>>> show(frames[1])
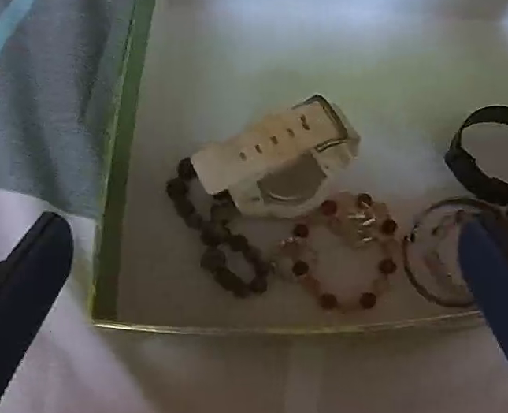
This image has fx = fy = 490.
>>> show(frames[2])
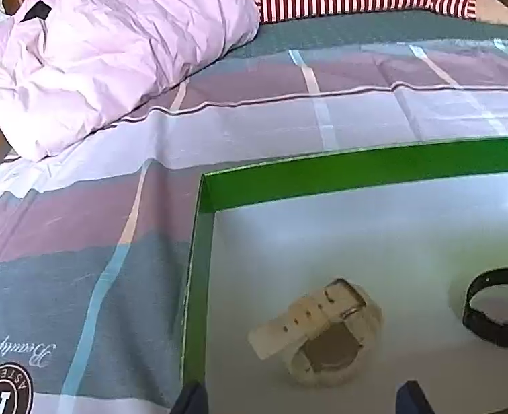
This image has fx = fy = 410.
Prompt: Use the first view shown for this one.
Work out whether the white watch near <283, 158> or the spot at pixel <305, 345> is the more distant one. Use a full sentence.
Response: As for the white watch near <283, 158> and the spot at pixel <305, 345>, the farther away is the spot at pixel <305, 345>.

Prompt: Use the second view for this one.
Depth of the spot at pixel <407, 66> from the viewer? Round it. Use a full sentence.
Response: Measured from the camera, the spot at pixel <407, 66> is 0.59 m away.

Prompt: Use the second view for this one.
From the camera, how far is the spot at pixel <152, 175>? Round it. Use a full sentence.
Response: The camera depth at the spot at pixel <152, 175> is 0.44 m.

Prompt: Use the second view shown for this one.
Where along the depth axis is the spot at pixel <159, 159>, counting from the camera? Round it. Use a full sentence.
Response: The spot at pixel <159, 159> has a depth from the camera of 0.47 m.

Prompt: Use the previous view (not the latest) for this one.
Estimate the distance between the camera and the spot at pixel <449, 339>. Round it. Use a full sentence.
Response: The photo places the spot at pixel <449, 339> at a depth of 0.22 m.

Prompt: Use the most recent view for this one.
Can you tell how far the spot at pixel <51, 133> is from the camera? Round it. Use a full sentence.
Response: The spot at pixel <51, 133> lies at roughly 0.55 m from the camera.

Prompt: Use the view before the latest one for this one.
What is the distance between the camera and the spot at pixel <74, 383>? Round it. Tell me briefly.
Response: The depth of the spot at pixel <74, 383> is 0.20 m.

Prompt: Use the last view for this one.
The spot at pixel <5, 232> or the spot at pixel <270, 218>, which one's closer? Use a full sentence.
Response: From the camera's viewpoint, the closer of the spot at pixel <270, 218> and the spot at pixel <5, 232> is the spot at pixel <270, 218>.

